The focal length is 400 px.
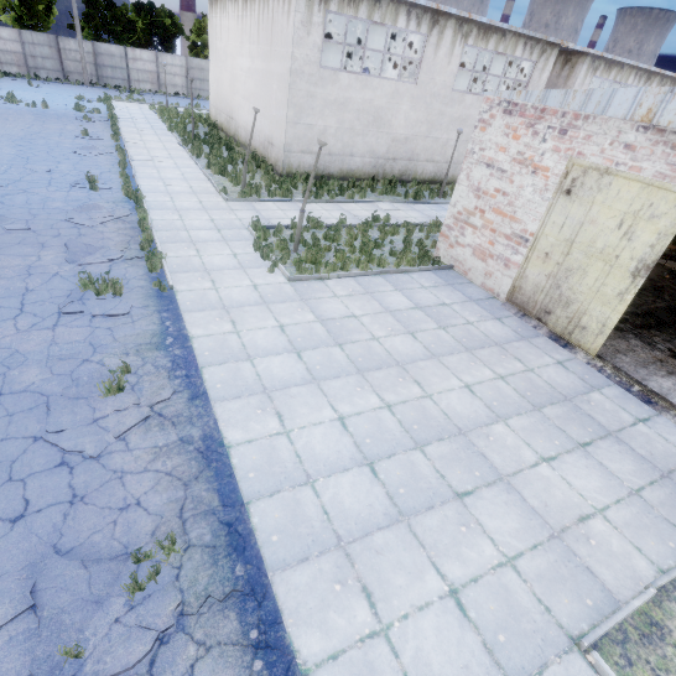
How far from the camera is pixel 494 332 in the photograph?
10.4 meters

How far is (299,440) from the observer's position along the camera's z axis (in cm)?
640

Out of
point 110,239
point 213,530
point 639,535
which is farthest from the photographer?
point 110,239

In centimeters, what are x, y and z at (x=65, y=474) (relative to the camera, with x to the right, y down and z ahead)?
(-369, 185, 521)

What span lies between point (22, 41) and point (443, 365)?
4958 centimetres

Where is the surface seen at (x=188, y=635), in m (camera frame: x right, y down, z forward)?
(-1.55, 3.08, 4.03)

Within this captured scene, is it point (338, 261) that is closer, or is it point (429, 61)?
point (338, 261)

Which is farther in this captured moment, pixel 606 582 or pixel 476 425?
pixel 476 425

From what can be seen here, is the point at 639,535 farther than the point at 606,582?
Yes

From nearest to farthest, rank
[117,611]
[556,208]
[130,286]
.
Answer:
[117,611], [130,286], [556,208]

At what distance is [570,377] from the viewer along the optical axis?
928 cm

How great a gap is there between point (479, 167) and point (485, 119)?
4.26ft

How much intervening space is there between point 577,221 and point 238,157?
1797 cm

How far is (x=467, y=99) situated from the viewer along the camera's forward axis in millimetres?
22503

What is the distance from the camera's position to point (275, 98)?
19390mm

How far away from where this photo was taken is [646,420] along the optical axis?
841 cm

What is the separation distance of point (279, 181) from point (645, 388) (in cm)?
1619

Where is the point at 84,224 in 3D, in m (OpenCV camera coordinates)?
(-7.71, -3.43, 11.76)

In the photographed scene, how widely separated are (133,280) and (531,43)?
25181 millimetres

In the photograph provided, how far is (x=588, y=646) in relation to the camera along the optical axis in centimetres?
465

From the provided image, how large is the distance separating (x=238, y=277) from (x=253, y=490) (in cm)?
652

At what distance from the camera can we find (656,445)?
25.6 ft

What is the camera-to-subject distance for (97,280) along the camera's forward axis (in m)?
8.52
